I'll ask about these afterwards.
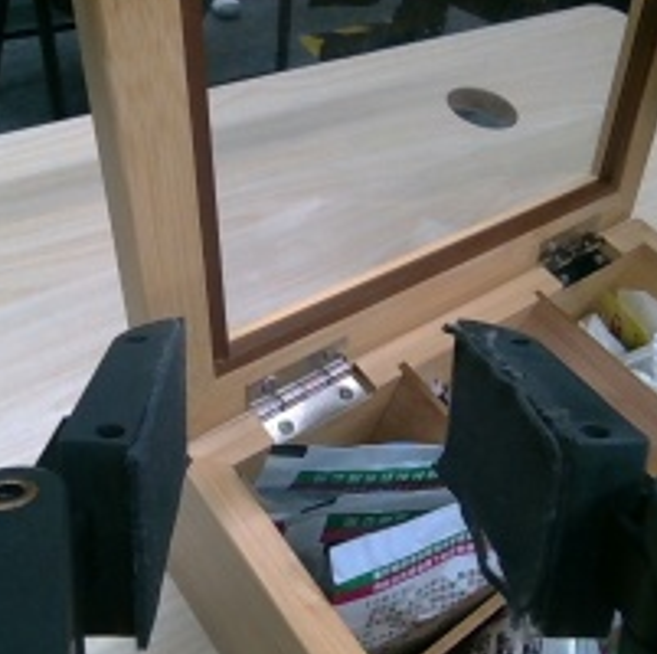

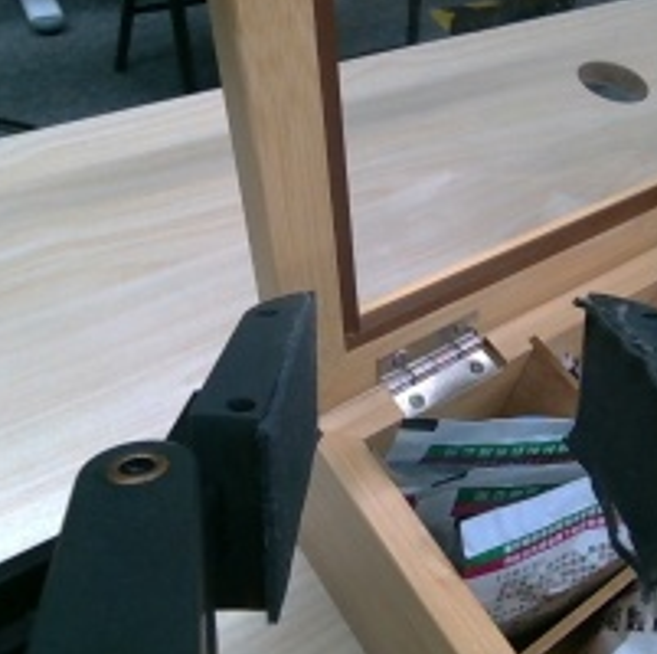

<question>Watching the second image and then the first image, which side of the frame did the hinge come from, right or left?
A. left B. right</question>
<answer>B</answer>
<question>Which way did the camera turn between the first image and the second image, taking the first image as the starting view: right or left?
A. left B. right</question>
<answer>A</answer>
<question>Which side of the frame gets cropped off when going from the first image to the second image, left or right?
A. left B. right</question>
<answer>B</answer>
